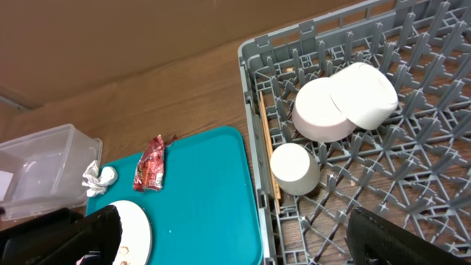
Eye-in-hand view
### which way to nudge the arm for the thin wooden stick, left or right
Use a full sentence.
The lateral correction needed for the thin wooden stick is to the right.

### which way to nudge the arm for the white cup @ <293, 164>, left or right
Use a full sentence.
The lateral correction needed for the white cup @ <293, 164> is to the right.

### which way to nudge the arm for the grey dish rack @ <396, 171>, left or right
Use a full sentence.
The lateral correction needed for the grey dish rack is to the right.

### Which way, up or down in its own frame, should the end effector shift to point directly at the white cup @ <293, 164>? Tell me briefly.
It's down in the gripper's frame.

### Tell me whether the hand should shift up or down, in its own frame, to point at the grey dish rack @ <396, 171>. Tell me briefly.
Move down.

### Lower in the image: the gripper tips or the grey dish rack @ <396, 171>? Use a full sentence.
In the image, the gripper tips appear lower than the grey dish rack @ <396, 171>.

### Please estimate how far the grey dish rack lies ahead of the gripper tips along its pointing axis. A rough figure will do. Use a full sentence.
Moving straight along its axis, the tool tip reaches the level of the grey dish rack after 245 millimeters.

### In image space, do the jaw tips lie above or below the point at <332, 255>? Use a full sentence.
In the picture, the jaw tips are above the point at <332, 255>.

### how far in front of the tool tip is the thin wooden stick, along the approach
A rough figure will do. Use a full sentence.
In the gripper's forward direction, the gap from the tips to the thin wooden stick measures 403 millimeters.

